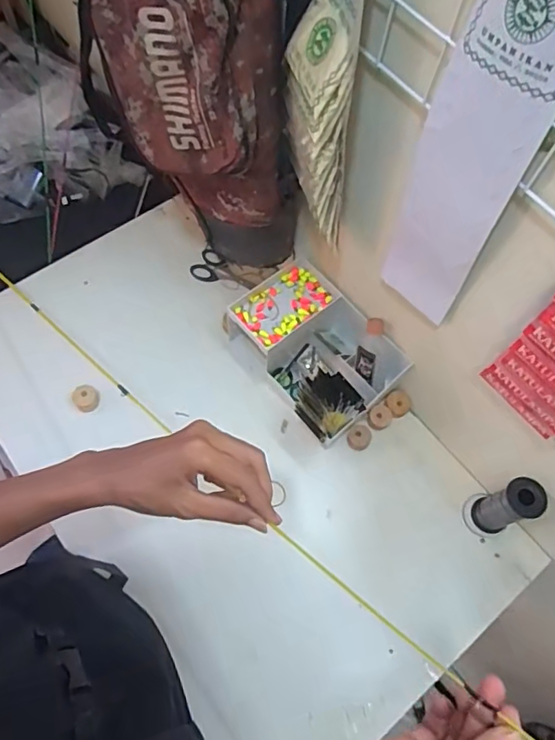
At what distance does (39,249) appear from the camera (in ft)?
2.856

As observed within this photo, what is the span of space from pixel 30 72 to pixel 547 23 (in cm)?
96.3

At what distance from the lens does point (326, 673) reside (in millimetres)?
665

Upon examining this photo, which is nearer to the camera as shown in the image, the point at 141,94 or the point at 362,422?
the point at 141,94

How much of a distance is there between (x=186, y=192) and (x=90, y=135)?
0.364 meters

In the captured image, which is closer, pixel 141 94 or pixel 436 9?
pixel 436 9

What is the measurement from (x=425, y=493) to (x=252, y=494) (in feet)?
1.305

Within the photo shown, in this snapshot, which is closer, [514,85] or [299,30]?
[514,85]

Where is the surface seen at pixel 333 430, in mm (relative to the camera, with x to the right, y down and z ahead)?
(76, 82, 743)

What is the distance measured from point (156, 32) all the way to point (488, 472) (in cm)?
64.8

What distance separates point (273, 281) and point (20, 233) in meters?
0.422

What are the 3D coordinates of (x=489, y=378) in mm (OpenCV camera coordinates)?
(233, 9, 603)

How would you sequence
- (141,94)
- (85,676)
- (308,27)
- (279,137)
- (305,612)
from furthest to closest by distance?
(305,612) > (279,137) > (141,94) > (308,27) > (85,676)

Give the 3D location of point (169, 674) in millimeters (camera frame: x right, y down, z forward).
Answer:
(-109, 308, 555)

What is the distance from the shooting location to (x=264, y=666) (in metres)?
0.681

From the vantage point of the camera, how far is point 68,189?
2.976ft

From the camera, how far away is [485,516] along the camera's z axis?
0.728 m

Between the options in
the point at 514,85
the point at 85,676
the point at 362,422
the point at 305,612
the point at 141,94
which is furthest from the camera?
the point at 362,422

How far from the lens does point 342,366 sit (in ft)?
2.581

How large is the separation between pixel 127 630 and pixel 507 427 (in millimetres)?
485

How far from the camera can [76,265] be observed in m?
0.886

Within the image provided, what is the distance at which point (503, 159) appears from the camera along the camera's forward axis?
433mm

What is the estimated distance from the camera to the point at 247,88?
54.0cm
